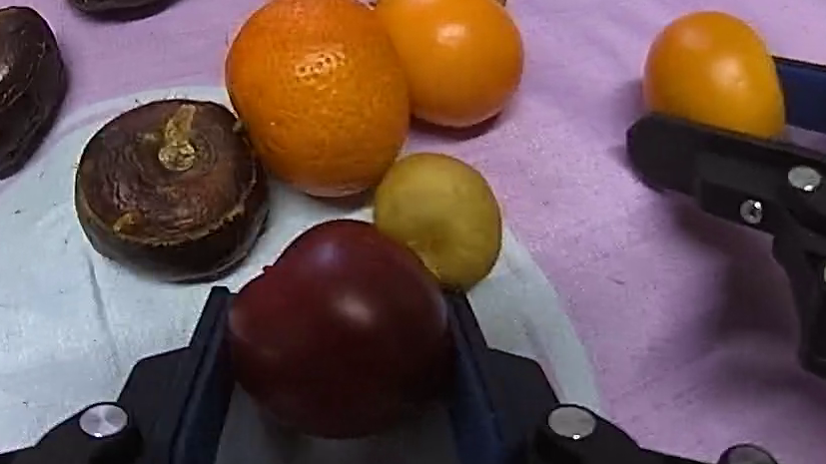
Input: Picture-wise, is the yellow-green fruit @ [435, 204] up or down from the dark fruit @ [342, 347]?
Output: up
Input: Estimate the width of the dark fruit @ [342, 347]: is it below 2cm?
Output: No
